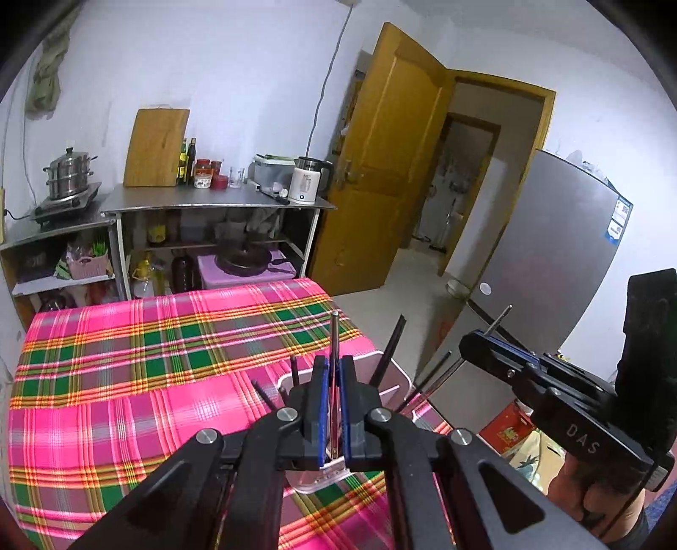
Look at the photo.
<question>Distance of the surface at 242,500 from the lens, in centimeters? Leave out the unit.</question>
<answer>4.4</answer>
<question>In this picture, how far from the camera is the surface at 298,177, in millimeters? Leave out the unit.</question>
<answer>1192</answer>
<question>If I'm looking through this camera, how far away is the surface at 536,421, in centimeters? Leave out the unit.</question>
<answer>8.5</answer>
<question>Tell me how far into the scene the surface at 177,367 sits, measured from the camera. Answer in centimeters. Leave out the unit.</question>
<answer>35.7</answer>
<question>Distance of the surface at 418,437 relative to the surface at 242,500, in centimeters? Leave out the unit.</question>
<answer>5.2</answer>
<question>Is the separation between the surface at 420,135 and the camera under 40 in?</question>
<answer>Nope</answer>
